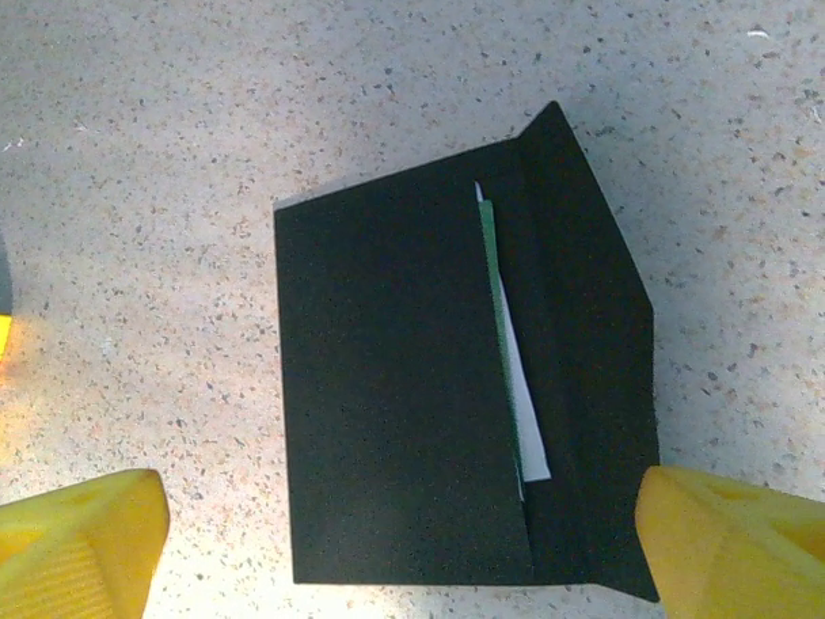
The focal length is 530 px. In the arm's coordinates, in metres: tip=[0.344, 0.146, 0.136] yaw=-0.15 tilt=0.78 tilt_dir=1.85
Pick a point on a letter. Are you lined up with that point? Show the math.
Letter: pixel (527, 435)
Going straight down, the gripper lands at: (519, 456)
Offset right in the picture ≈ 0.003 m
Offset up in the picture ≈ 0.008 m
Picture right, in the arm's axes = (cos(yaw), sin(yaw)) = (cos(-0.15), sin(-0.15)) = (0.989, -0.149)
Picture up, in the arm's axes = (-sin(yaw), cos(yaw)) = (0.149, 0.989)
Move = offset right × picture right + offset up × picture up = 0.003 × (0.989, -0.149) + 0.008 × (0.149, 0.989) = (0.004, 0.007) m
Target = tip + move = (0.344, 0.146) + (0.004, 0.007) = (0.348, 0.153) m
Length of the move = √(0.004² + 0.007²) = 0.008 m
Lined up (within 0.02 m)? 0.008 < 0.02, so yes
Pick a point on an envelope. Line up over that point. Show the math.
Envelope: pixel (391, 402)
Going straight down, the gripper lands at: (519, 456)
Offset right in the picture ≈ -0.053 m
Offset up in the picture ≈ 0.021 m
Picture right, in the arm's axes = (cos(yaw), sin(yaw)) = (cos(-0.15), sin(-0.15)) = (0.989, -0.149)
Picture up, in the arm's axes = (-sin(yaw), cos(yaw)) = (0.149, 0.989)
Move = offset right × picture right + offset up × picture up = -0.053 × (0.989, -0.149) + 0.021 × (0.149, 0.989) = (-0.049, 0.029) m
Target = tip + move = (0.344, 0.146) + (-0.049, 0.029) = (0.295, 0.175) m
Length of the move = √((-0.049)² + 0.029²) = 0.057 m
Lined up to begin with (within 0.02 m)? 0.057 ≥ 0.02, so no
